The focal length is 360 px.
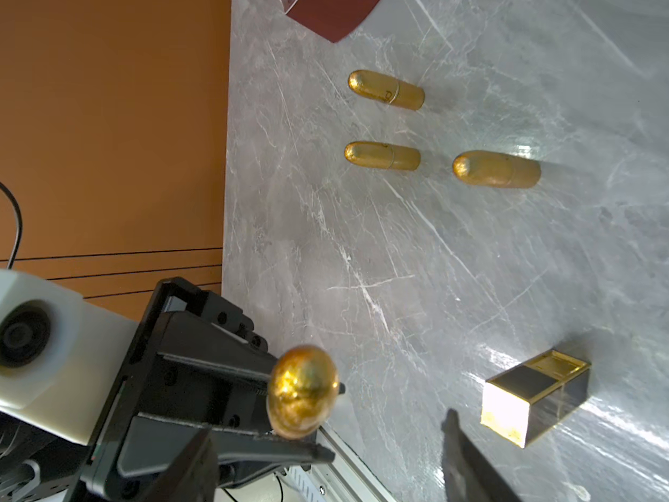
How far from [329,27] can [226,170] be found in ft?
1.262

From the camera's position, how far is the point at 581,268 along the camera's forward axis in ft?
0.711

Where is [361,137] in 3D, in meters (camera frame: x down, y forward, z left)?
(-0.110, 0.371, -0.027)

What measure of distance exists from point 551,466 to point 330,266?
0.263 metres

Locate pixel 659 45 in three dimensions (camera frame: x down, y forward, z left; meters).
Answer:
(-0.097, 0.183, -0.165)

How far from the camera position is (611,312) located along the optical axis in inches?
8.11

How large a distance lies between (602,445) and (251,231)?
50.9cm

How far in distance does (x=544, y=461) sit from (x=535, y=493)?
2.4cm

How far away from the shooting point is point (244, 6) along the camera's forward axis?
23.37 inches

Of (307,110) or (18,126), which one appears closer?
(307,110)

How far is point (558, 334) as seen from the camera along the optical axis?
229 mm

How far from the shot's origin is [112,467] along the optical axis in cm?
14.1

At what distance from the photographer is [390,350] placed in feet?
1.152

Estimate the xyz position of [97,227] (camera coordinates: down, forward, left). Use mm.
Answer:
(-39, 627, 418)

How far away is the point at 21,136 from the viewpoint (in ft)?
1.789

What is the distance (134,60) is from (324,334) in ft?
1.781

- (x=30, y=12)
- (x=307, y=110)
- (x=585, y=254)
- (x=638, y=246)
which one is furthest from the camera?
(x=30, y=12)

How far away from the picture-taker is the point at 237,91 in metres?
0.628

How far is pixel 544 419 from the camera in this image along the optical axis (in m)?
0.185

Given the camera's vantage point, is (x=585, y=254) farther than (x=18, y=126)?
No

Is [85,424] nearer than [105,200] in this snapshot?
Yes

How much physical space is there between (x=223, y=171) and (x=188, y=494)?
71.0cm

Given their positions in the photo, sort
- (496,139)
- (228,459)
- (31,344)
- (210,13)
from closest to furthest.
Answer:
(31,344), (228,459), (496,139), (210,13)
